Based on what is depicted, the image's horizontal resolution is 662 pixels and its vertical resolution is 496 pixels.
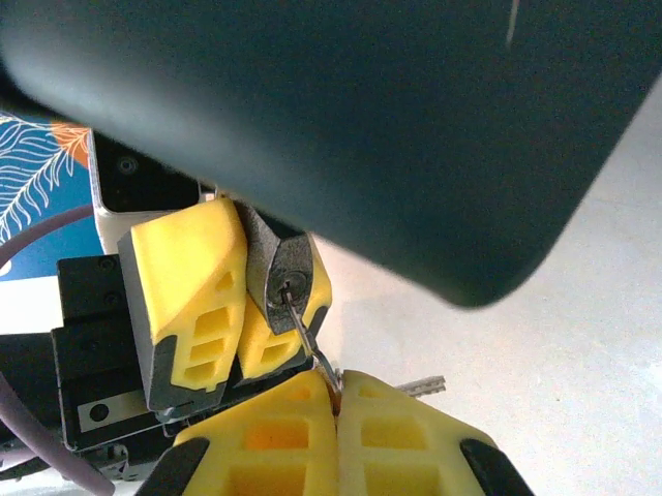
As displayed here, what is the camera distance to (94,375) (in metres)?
0.144

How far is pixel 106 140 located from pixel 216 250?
0.102m

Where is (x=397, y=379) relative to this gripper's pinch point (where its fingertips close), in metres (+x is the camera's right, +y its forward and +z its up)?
(0.049, 0.206, -0.064)

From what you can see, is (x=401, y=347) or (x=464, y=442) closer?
(x=464, y=442)

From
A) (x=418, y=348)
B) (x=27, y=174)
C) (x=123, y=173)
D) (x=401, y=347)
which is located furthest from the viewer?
(x=27, y=174)

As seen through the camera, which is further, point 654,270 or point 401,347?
point 401,347

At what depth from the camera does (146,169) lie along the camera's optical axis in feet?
0.571

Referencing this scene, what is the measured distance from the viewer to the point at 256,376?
0.139 m

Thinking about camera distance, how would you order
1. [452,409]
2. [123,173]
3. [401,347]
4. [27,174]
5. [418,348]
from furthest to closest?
[27,174], [401,347], [418,348], [452,409], [123,173]

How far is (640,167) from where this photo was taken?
0.386ft

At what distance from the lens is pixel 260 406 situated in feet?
0.244

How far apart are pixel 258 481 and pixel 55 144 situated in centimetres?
67.4

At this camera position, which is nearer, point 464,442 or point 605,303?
point 464,442

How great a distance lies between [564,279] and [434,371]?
0.119m

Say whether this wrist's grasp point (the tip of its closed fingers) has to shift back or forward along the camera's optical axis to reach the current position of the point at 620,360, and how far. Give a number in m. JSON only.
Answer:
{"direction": "forward", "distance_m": 0.036}

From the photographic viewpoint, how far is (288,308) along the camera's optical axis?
0.103 metres

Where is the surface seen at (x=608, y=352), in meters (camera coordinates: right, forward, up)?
(0.093, 0.134, -0.035)

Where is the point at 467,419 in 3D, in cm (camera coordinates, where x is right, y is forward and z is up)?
(7.5, 21.8, -9.3)

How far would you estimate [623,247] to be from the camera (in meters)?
0.125

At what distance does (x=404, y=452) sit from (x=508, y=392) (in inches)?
5.75

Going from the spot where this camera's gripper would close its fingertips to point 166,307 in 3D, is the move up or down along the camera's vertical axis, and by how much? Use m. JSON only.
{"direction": "up", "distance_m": 0.019}

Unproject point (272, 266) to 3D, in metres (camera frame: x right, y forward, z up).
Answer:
(-0.013, 0.093, -0.004)

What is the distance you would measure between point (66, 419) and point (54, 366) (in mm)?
68

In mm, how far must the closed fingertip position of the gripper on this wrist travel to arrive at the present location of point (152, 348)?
48

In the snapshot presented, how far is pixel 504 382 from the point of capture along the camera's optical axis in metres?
0.186

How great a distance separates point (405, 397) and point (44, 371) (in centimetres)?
18.7

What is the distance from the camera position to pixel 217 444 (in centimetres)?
6.2
